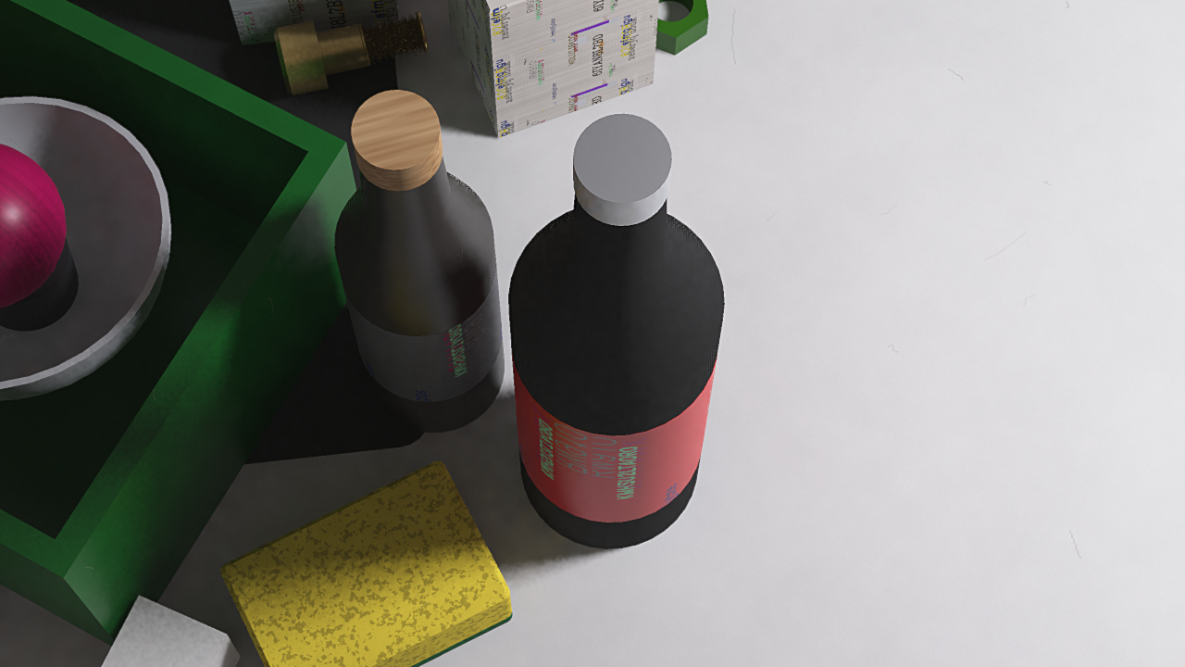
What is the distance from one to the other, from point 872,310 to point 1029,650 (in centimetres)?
16.2

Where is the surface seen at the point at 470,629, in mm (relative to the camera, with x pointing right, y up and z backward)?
(-50, -120, -924)

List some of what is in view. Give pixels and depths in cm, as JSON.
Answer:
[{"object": "bolt", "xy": [342, 49], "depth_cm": 101.0}]

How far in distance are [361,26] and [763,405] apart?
24.7 cm

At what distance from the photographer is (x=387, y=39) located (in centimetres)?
101.3

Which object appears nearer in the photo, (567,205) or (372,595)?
(372,595)

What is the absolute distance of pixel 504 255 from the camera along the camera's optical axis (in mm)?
1004

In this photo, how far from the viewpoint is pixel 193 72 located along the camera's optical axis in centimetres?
89.8

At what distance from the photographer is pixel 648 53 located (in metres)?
1.004

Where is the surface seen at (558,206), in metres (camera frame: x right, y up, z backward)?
(-0.015, 0.057, -1.012)

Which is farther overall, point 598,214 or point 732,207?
point 732,207

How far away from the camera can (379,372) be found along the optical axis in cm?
92.1

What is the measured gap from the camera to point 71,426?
96.8 centimetres

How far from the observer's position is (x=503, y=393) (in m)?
0.980

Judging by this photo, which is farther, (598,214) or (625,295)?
(625,295)

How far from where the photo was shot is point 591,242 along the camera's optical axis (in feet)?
2.359

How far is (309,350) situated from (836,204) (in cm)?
24.3

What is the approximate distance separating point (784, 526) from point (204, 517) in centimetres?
24.4
